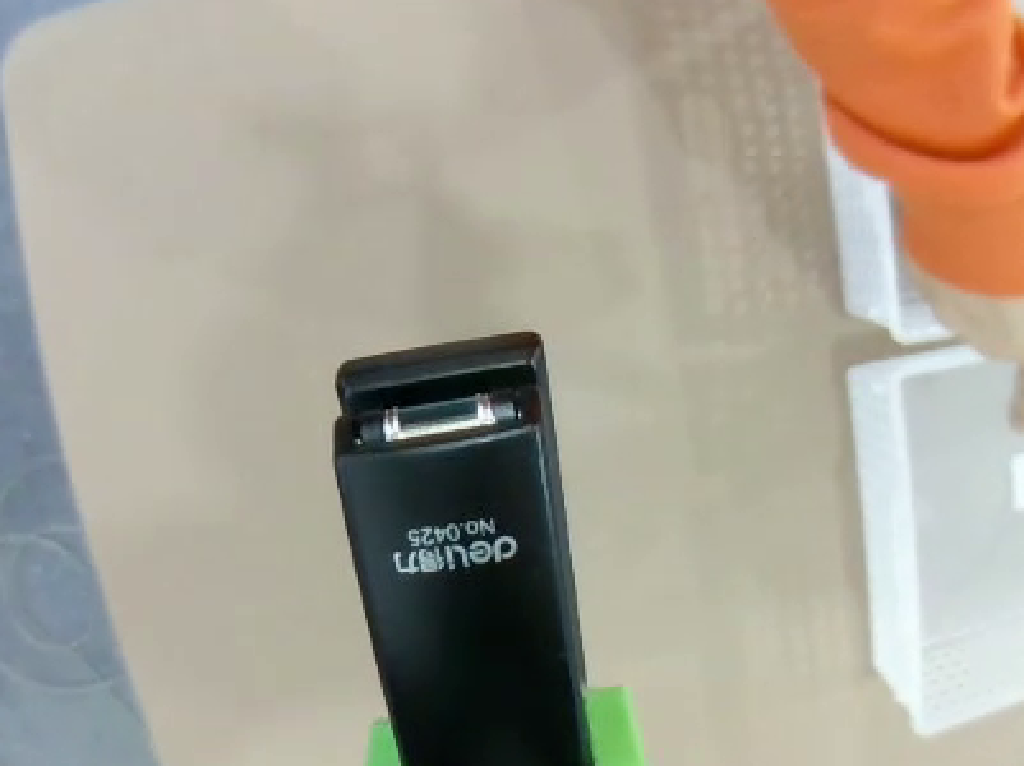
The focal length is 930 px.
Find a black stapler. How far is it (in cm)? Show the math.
Position in the image: (481, 688)
Opposite edges: (387, 697), (584, 670)
Apparent size = √((584 − 387)² + (697 − 670)²) = 199 px
Physical size ≈ 2.6 cm
Distance from the camera = focal length × physical size / apparent size = 930 × 2.6 / 199 = 12.2 cm
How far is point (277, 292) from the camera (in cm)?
46.4
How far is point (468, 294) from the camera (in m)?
0.472
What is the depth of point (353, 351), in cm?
47.4
